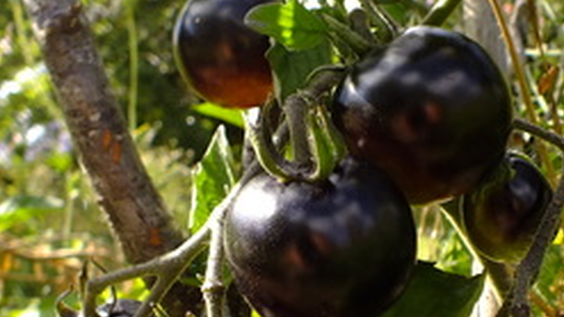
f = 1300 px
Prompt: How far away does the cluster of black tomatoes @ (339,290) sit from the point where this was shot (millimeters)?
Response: 224 millimeters, roughly.

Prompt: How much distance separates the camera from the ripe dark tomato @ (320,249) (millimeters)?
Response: Its depth is about 221 millimeters.

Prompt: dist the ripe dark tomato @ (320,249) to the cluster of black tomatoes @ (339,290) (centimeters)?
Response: approx 0.8 centimeters

